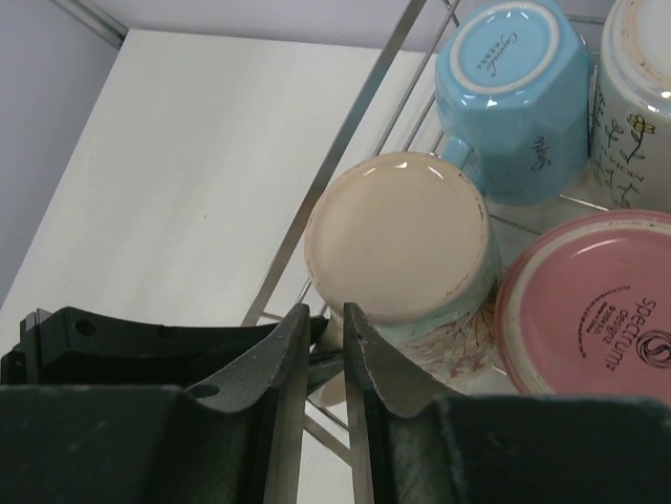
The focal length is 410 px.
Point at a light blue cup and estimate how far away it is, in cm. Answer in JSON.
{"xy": [514, 68], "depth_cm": 18.0}
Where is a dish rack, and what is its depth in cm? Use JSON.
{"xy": [518, 226], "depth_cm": 29.0}
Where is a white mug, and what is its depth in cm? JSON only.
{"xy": [630, 154], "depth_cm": 17.9}
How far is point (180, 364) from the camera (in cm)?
17.2
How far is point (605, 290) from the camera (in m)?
0.143
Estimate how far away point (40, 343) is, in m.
0.148
